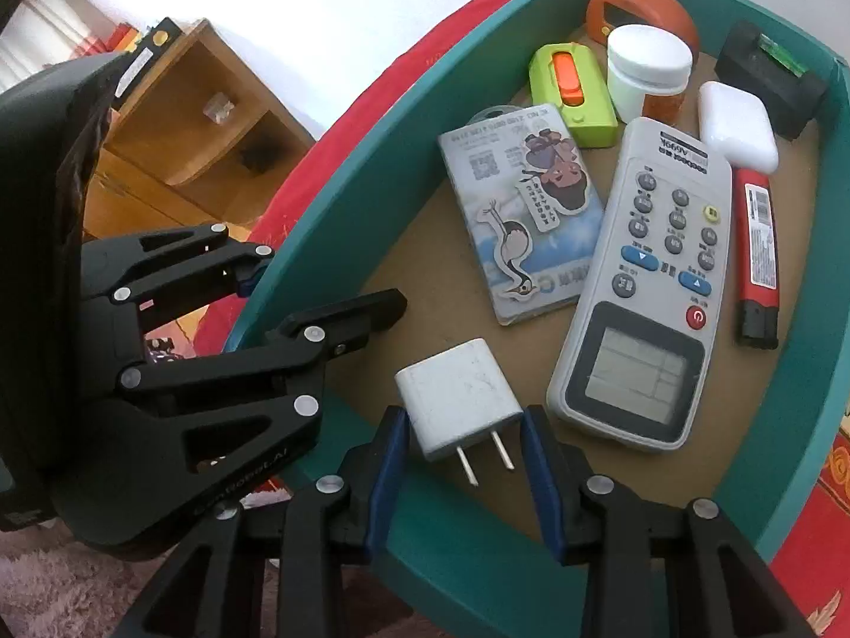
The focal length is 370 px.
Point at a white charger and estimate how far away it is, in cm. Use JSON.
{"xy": [458, 401], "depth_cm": 11.7}
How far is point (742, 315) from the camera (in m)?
0.11
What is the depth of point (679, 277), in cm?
11.0
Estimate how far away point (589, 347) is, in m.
0.11
